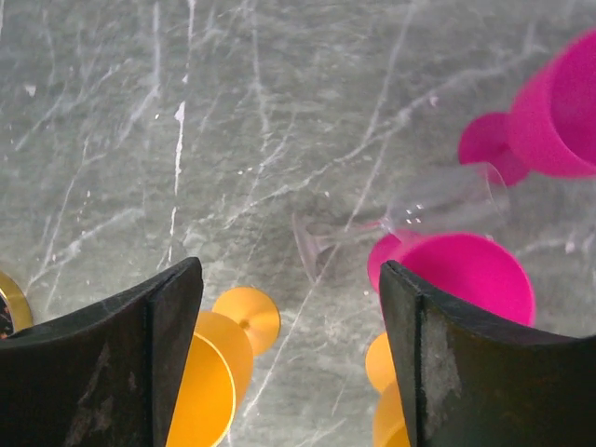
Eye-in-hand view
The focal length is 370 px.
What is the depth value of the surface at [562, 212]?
I'd estimate 353 mm.
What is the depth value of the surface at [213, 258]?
I'd estimate 387 mm.
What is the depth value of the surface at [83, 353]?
I'd estimate 65 mm.
